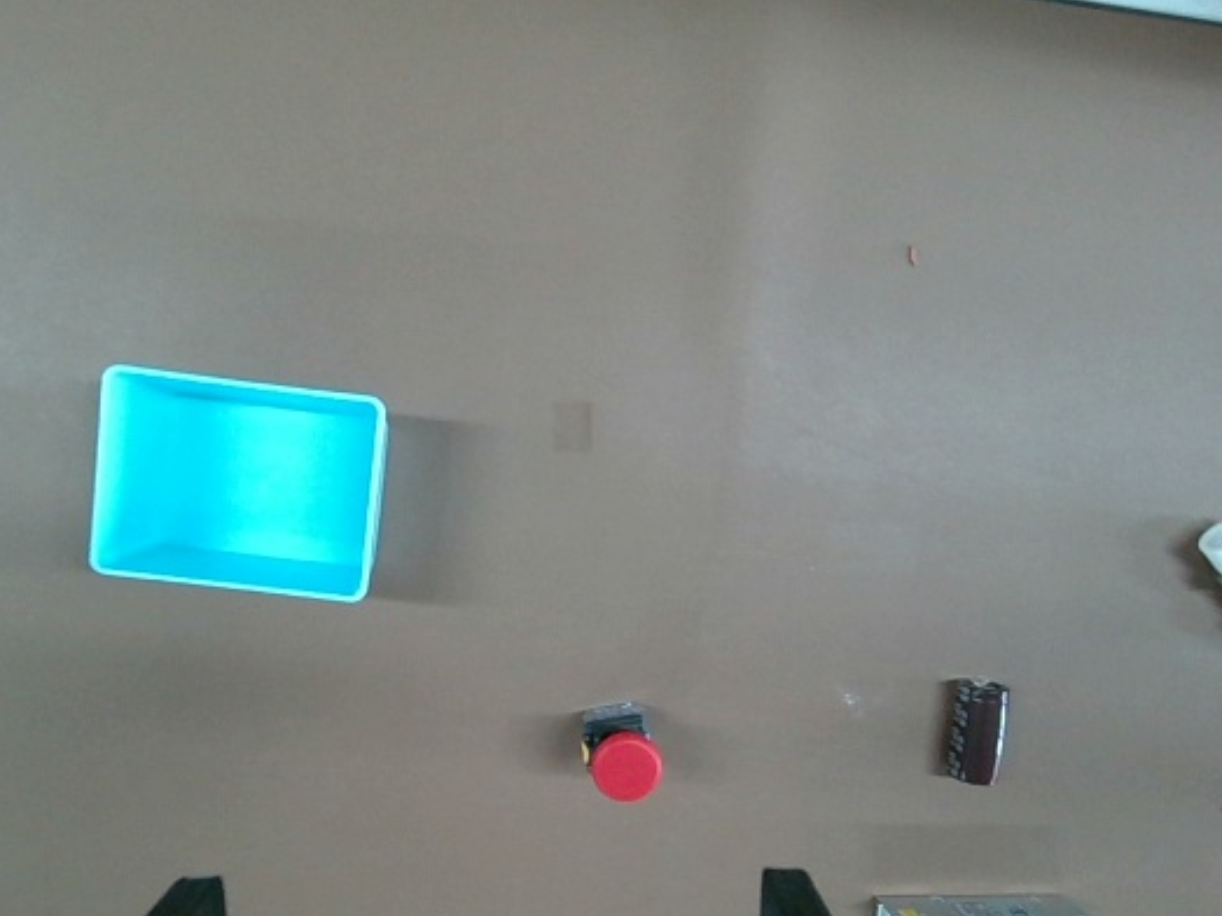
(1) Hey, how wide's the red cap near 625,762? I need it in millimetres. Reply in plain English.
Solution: For the red cap near 625,762, the width is 40 millimeters.
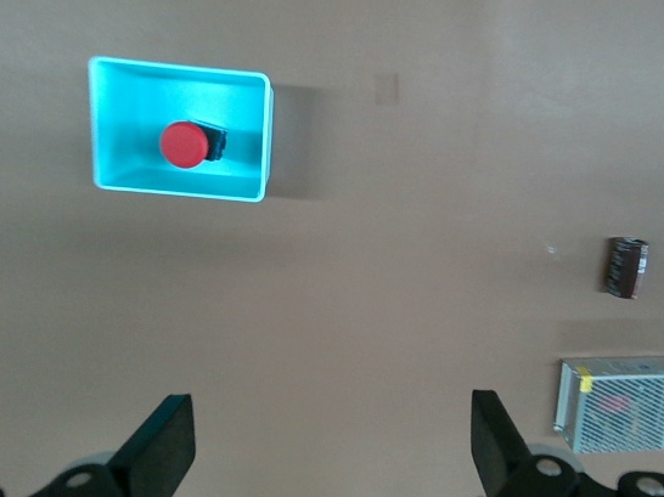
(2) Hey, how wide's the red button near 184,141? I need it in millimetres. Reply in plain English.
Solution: For the red button near 184,141, the width is 38 millimeters.
